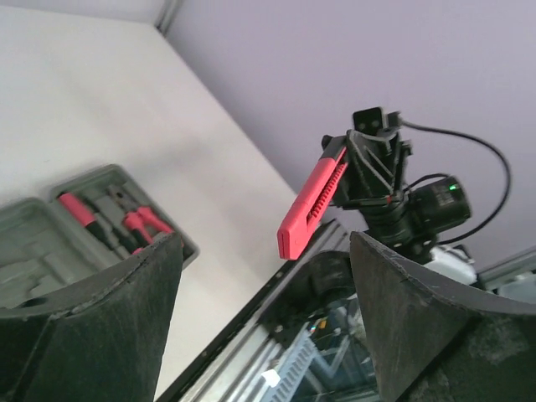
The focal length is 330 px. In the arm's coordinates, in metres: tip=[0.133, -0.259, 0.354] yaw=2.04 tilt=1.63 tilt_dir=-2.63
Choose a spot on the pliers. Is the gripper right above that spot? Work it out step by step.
Pliers: at (140, 217)
Going straight down, the gripper lands at: (74, 397)
Error right in the image ≈ -0.003 m
Error up in the image ≈ 0.239 m
Image right, in the arm's axes = (cos(yaw), sin(yaw)) = (cos(2.04), sin(2.04)) = (-0.452, 0.892)
Image up, in the arm's axes = (-sin(yaw), cos(yaw)) = (-0.892, -0.452)
Move = error right × image right + error up × image up = -0.003 × (-0.452, 0.892) + 0.239 × (-0.892, -0.452) = (-0.212, -0.111) m
New position = tip + move = (0.133, -0.259) + (-0.212, -0.111) = (-0.079, -0.370) m
Distance to move = √((-0.212)² + (-0.111)²) = 0.239 m
Lined up (within 0.02 m)? 0.239 ≥ 0.02, so no
